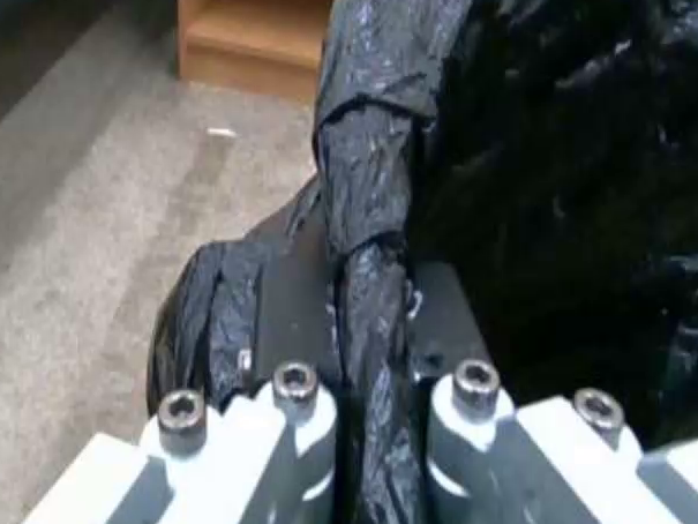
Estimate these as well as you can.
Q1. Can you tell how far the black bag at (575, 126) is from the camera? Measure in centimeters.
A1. 17.0 cm.

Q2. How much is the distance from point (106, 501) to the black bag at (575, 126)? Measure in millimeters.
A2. 149 mm.

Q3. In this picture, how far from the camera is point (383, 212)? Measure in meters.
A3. 0.105 m.

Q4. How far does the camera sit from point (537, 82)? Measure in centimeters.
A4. 15.8 cm.

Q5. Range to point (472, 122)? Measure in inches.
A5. 5.9 in.

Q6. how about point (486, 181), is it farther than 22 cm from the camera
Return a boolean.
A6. False

